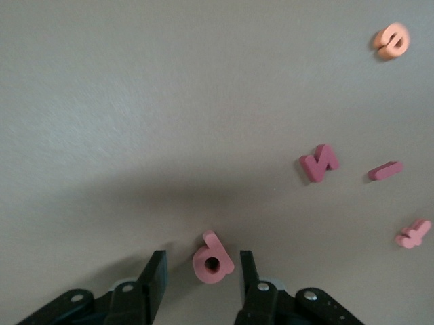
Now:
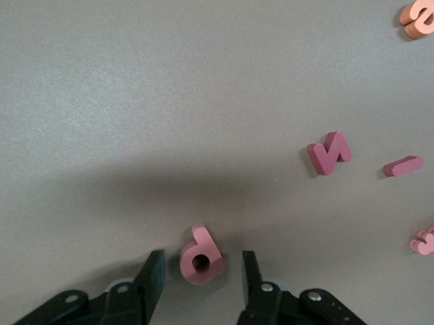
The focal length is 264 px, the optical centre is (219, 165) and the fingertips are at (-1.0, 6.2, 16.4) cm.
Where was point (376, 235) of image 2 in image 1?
[364, 233]
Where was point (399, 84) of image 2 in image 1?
[377, 100]
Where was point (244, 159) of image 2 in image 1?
[245, 172]
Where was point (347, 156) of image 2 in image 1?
[335, 164]
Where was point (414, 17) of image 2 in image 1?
[386, 42]
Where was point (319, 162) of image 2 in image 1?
[310, 172]
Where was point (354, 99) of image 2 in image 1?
[339, 115]
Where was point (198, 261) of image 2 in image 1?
[209, 263]
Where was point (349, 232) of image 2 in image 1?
[341, 232]
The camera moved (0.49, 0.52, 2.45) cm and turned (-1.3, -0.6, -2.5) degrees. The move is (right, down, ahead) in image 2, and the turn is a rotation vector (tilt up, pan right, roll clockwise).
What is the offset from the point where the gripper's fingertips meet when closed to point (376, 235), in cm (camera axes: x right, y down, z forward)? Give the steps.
In image 1: (364, 233)
Lens distortion: small
Corrected for the turn = (364, 233) rotated by (1.3, 0.6, 2.5) degrees = (364, 233)
Shift in x = 364 - 376 = -12 px
Pixels from centre = 364 - 219 = 145 px
Depth = (focal length × move right - pixels from centre × move ahead) / shift = (264 × 0.49 - 145 × 2.45) / (-12) = (129.36 - 355.25) / (-12) = -225.89 / (-12) = 18.8 cm
Right of the camera = (x - centre x) × depth / focal length = (376 - 219) × 18.8 / 264 = 11.2 cm
Down from the camera = (y - centre y) × depth / focal length = (235 - 165) × 18.8 / 264 = 5.0 cm
Offset = (right, down, depth) - fingertips = (11.2, 5.0, 18.8) - (-1.0, 6.2, 16.4) = (12.2, -1.2, 2.4) cm
Between the fingers? no
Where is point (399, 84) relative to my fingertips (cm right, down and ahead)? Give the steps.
In image 1: (377, 100)
Lens distortion: small
Corrected for the turn = (377, 100) rotated by (1.3, 0.6, 2.5) degrees = (385, 100)
Shift in y = 100 - 84 = 16 px
Pixels from centre = 100 - 165 = -65 px
Depth = (focal length × move down - pixels from centre × move ahead) / shift = (264 × 0.52 - (-65) × 2.45) / 16 = (137.28 - (-159.25)) / 16 = 296.53 / 16 = 18.5 cm
Right of the camera ≈ 12.8 cm
Down from the camera ≈ -5.7 cm
Offset = (right, down, depth) - fingertips = (12.8, -5.7, 18.5) - (-1.0, 6.2, 16.4) = (13.8, -11.9, 2.1) cm
Between the fingers? no
